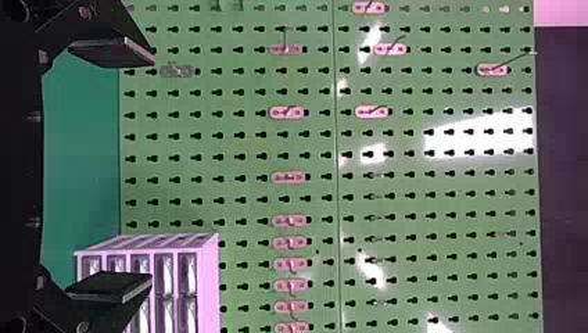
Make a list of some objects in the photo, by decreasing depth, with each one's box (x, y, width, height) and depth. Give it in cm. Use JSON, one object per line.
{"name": "pink pegboard hook", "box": [477, 64, 33, 12], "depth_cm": 70.9}
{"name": "pink pegboard hook", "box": [373, 43, 35, 13], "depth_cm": 70.1}
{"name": "pink pegboard hook", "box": [355, 105, 35, 14], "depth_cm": 69.5}
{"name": "green pegboard", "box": [121, 0, 421, 333], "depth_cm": 69.2}
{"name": "pink pegboard hook", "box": [269, 44, 35, 12], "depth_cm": 69.1}
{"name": "pink pegboard hook", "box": [272, 214, 36, 14], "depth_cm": 68.7}
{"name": "pink pegboard hook", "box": [270, 171, 39, 14], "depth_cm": 68.6}
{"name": "pink pegboard hook", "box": [273, 258, 36, 14], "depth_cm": 68.5}
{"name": "pink pegboard hook", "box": [269, 105, 37, 16], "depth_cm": 68.5}
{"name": "pink pegboard hook", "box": [272, 236, 36, 14], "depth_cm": 68.4}
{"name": "pink pegboard hook", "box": [273, 278, 36, 16], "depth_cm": 68.3}
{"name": "pink pegboard hook", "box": [275, 300, 34, 14], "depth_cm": 68.2}

